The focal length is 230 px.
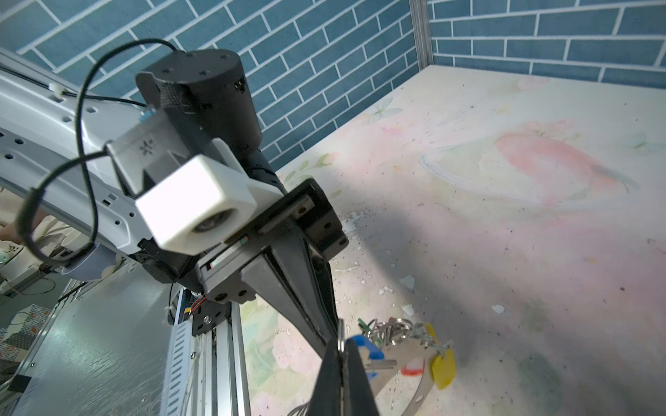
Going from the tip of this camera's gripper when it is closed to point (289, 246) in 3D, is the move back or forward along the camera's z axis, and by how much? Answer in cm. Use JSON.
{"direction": "forward", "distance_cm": 4.8}

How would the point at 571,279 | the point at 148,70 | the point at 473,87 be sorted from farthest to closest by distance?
1. the point at 473,87
2. the point at 571,279
3. the point at 148,70

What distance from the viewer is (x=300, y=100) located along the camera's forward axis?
2.175 feet

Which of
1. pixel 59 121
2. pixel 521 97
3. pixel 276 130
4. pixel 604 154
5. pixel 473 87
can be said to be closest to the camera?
pixel 59 121

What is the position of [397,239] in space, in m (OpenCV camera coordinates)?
(0.090, 0.032, 0.360)

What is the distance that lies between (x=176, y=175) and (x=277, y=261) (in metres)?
0.081

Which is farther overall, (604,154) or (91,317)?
(91,317)

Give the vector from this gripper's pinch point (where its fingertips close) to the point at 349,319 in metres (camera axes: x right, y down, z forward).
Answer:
(0.015, 0.076, 0.217)

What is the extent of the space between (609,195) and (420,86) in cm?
48.4

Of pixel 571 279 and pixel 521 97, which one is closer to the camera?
pixel 571 279

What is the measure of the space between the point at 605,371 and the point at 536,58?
0.557 meters

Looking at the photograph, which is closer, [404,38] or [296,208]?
[296,208]

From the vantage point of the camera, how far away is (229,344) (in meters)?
0.366

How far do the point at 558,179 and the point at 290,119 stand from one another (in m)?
0.606

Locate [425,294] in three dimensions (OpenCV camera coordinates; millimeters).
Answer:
(108, 90, 294)

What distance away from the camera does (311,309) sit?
129 mm

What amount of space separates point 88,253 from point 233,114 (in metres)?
0.835

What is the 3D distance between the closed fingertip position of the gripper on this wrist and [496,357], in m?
0.220

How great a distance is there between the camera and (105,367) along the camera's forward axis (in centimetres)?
44.0

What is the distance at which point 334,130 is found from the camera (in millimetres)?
745

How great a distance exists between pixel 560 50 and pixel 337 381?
667 mm

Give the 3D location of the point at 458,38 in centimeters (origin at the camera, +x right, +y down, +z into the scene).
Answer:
(31.5, -44.2, 61.7)

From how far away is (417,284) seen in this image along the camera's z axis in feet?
1.001

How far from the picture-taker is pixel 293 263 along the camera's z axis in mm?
138

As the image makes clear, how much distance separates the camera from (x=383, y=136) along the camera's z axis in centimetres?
55.7

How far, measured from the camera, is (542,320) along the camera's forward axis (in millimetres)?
233

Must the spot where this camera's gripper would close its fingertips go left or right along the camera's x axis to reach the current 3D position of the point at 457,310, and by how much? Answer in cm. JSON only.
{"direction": "right", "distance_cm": 13.6}
